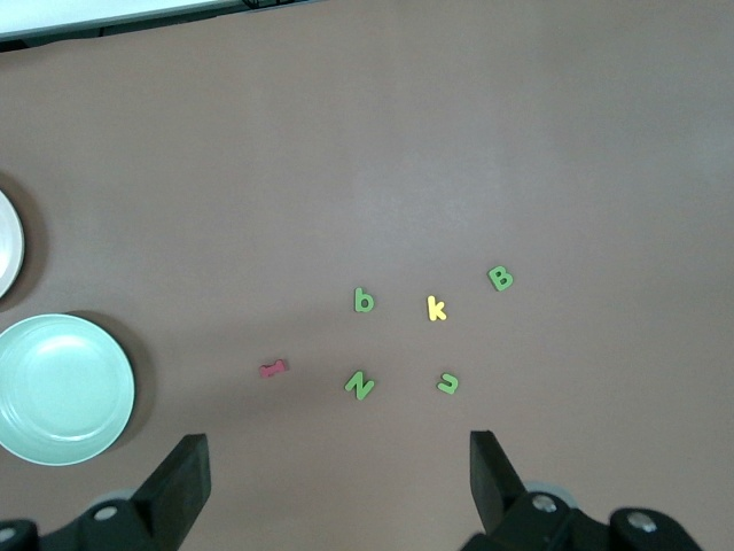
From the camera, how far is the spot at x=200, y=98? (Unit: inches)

Roughly 23.0 inches.

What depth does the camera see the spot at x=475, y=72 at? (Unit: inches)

I'd estimate 23.3 inches.

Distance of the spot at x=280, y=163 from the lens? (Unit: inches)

Roughly 23.3 inches.

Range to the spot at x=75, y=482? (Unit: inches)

Around 23.7 inches.

